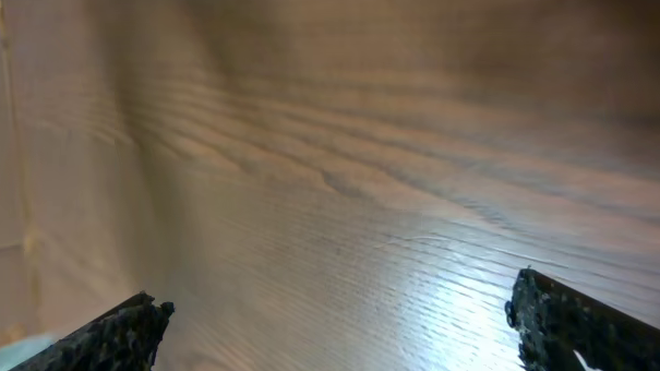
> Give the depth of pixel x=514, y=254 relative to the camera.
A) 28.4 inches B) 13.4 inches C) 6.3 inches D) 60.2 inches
C) 6.3 inches
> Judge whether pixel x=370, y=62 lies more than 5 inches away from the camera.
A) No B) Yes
B) Yes
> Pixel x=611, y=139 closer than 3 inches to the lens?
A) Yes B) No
B) No
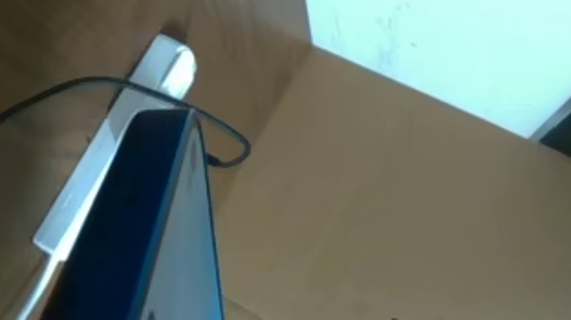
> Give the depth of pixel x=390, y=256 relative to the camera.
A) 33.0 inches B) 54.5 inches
A) 33.0 inches
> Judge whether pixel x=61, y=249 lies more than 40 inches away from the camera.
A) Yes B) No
B) No
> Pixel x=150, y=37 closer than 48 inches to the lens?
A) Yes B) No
A) Yes
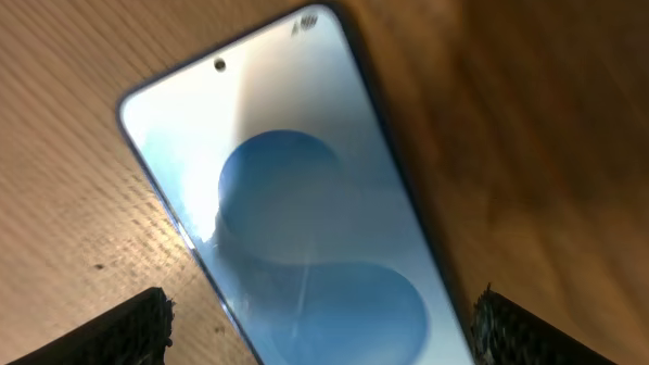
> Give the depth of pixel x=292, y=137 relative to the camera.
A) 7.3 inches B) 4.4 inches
B) 4.4 inches
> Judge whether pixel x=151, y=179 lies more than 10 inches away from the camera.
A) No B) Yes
A) No
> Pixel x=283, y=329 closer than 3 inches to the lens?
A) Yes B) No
B) No
